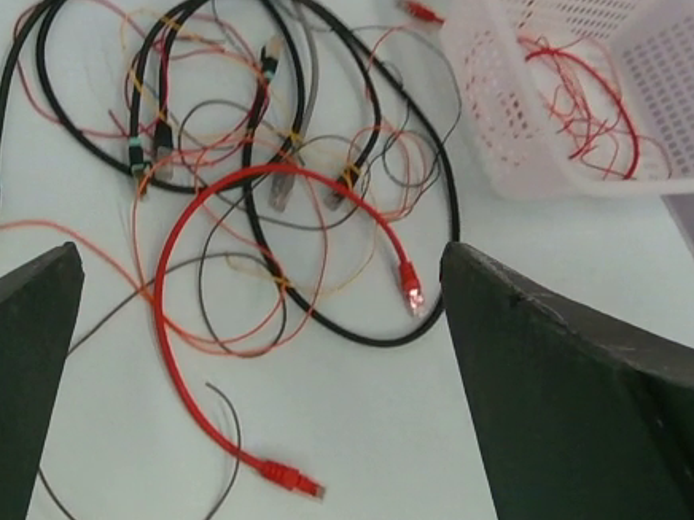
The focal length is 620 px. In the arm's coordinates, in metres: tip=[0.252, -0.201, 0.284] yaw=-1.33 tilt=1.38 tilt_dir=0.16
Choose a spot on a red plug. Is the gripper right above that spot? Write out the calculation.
Red plug: pixel (272, 471)
Where the gripper would land: (88, 409)
Gap right in the image ≈ 0.118 m
Gap up in the image ≈ -0.033 m
Image right, in the arm's axes = (cos(yaw), sin(yaw)) = (cos(-1.33), sin(-1.33)) = (0.238, -0.971)
Image up, in the arm's axes = (-sin(yaw), cos(yaw)) = (0.971, 0.238)
Move = gap right × image right + gap up × image up = 0.118 × (0.238, -0.971) + (-0.033) × (0.971, 0.238) = (-0.004, -0.122) m
Goal = tip + move = (0.252, -0.201) + (-0.004, -0.122) = (0.248, -0.323) m
Distance to move = √((-0.004)² + (-0.122)²) = 0.122 m
Lined up (within 0.02 m)? 0.122 ≥ 0.02, so no
